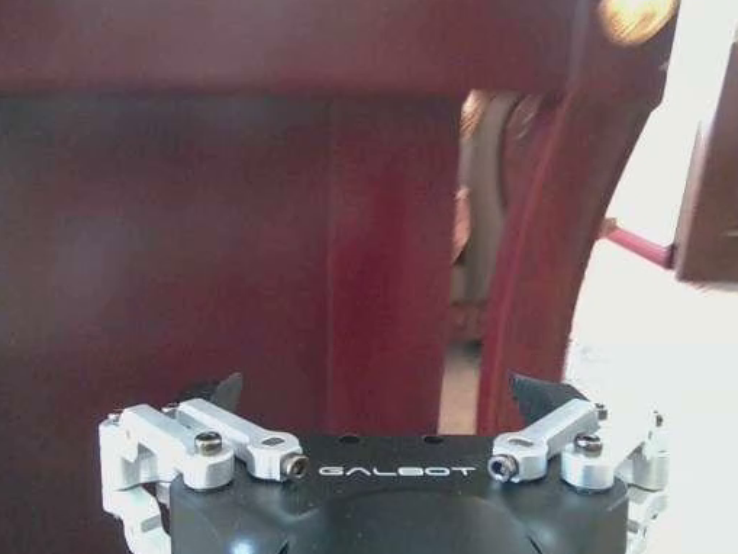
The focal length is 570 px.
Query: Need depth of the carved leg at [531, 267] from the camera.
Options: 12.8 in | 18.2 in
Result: 18.2 in
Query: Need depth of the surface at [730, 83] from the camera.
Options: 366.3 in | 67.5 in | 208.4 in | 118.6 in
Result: 67.5 in
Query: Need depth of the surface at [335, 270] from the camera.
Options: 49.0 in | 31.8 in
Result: 31.8 in
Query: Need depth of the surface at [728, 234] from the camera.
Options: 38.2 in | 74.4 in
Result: 74.4 in
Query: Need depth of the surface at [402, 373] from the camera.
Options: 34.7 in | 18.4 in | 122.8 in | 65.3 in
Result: 34.7 in
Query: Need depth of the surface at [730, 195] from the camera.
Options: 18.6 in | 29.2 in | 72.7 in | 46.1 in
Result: 72.7 in
